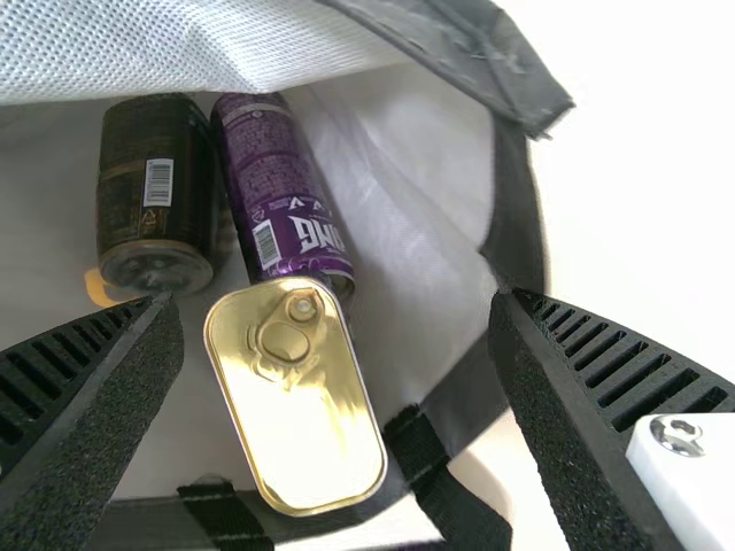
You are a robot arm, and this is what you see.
> Need depth of the gold tin near [304, 414] from the camera. (Unit: cm)
18.6
> What's the distance to the dark cylinder near [155, 189] from the camera position? (Unit: cm)
25.9
> Estimate depth: the purple can near [270, 185]. (Unit: cm)
25.4
> Range to point [408, 222]? (Unit: cm)
29.2
> does the camera sit more than 20 cm from point [107, 224]
yep
> Compute the norm of the vector from the gold tin near [304, 414] to point [408, 222]. (Unit: cm)
15.0
> please estimate depth for point [139, 186]
(Unit: cm)
25.9
